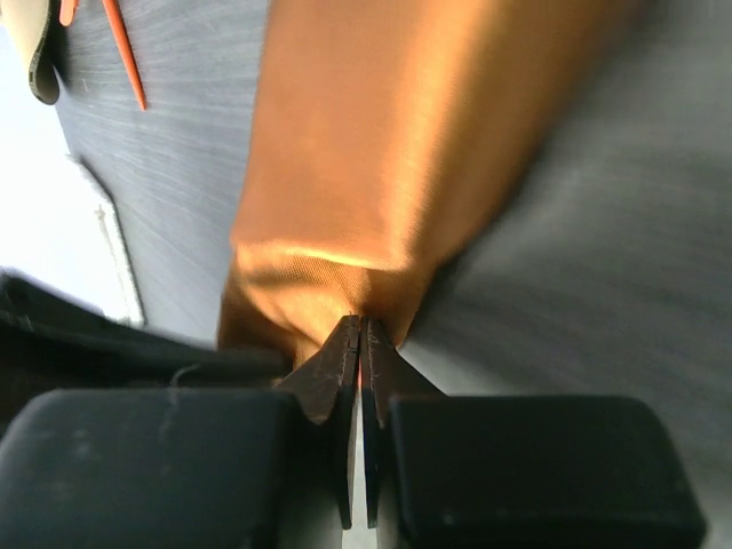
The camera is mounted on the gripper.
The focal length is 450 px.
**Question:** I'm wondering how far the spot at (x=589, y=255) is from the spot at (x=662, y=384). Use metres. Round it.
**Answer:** 0.03 m.

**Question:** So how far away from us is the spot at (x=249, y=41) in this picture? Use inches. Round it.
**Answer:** 6 in.

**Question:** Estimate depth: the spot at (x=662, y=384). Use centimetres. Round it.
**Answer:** 8 cm.

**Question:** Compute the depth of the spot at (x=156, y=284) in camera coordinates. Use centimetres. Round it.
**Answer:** 43 cm.

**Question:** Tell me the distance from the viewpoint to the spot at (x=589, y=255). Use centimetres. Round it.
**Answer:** 9 cm.

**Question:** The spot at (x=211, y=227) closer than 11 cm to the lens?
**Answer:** No.

